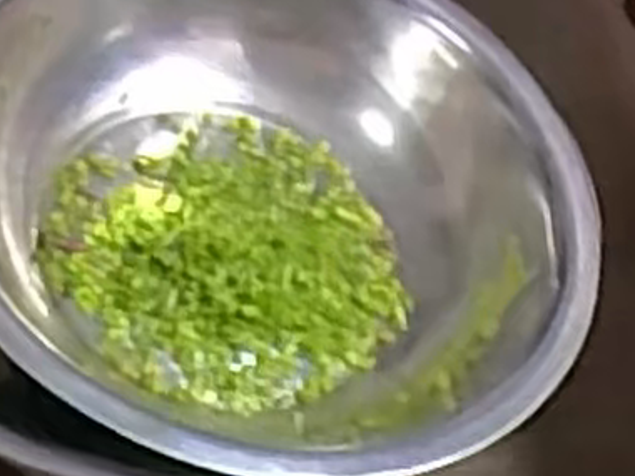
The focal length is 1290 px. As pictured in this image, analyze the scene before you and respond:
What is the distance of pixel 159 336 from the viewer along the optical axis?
56.9 centimetres

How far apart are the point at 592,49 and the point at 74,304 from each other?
0.694 meters

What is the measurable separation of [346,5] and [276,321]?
160 mm

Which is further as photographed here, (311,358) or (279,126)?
(279,126)

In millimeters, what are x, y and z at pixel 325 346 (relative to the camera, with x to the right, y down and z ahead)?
(3, 49, 596)

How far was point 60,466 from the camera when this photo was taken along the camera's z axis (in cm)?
47.7

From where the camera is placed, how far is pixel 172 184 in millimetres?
610

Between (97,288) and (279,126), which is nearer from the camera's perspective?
(97,288)

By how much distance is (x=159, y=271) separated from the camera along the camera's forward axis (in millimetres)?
574

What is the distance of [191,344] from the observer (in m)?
0.570

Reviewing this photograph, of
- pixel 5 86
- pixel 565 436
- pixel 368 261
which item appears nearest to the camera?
pixel 5 86

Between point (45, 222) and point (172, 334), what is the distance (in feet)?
0.264

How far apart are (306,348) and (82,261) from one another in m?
0.109

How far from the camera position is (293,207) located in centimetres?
62.7

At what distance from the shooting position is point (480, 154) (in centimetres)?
59.4

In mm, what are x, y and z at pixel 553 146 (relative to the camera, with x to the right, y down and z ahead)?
(102, -41, 578)

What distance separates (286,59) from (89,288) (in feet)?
0.489

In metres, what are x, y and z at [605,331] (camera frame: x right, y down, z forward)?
(0.213, 0.069, 1.005)

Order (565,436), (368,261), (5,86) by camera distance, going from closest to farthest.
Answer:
(5,86)
(368,261)
(565,436)

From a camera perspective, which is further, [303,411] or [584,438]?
[584,438]

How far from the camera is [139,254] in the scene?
57.9cm

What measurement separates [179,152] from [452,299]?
15.1 cm

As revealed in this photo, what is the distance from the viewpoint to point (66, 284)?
0.575 meters
